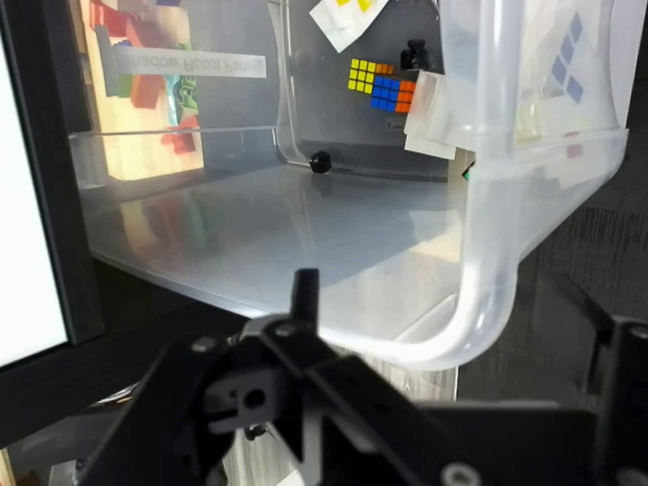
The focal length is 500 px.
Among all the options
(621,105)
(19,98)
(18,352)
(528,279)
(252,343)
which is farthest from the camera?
(528,279)

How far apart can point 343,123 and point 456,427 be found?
455 mm

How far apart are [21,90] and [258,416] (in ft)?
0.622

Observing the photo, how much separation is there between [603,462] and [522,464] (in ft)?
0.041

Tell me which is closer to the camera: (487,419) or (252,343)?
(487,419)

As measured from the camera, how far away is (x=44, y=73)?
0.226 meters

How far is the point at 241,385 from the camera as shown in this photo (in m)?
0.112

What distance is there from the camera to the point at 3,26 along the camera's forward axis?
21.4 cm

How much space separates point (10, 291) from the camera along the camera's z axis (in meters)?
0.238

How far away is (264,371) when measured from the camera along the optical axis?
0.367 ft

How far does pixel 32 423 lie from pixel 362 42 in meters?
0.396

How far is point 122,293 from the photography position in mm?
292

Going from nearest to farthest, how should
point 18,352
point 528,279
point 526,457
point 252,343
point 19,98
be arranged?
1. point 526,457
2. point 252,343
3. point 19,98
4. point 18,352
5. point 528,279

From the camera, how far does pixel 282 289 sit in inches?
10.52

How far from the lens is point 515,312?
4.796ft

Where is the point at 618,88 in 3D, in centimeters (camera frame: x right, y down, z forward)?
(57.6, -30.3, 95.4)

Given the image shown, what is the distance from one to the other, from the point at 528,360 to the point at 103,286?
56.58 inches

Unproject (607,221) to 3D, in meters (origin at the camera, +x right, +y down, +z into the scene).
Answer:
(0.721, -0.056, 1.243)

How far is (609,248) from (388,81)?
1058 mm

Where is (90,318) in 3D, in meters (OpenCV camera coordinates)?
(-0.123, 0.040, 0.265)

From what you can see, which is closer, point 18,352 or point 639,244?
point 18,352

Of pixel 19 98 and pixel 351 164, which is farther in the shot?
pixel 351 164

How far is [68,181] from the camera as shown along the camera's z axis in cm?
24.3
